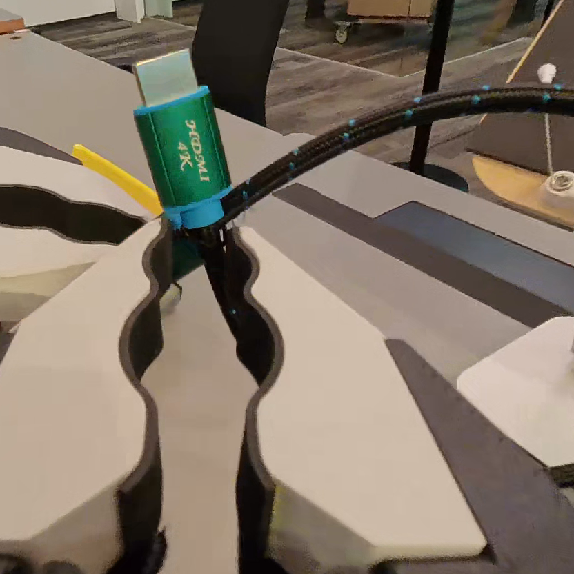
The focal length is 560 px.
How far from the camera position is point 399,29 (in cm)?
436.6

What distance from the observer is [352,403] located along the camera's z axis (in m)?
0.09

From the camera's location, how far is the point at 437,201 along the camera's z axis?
28.28 inches

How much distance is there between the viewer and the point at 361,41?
4.20m

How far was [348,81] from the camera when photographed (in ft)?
11.30

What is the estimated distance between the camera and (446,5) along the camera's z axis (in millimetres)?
1794

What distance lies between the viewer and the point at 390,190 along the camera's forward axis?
0.74 metres
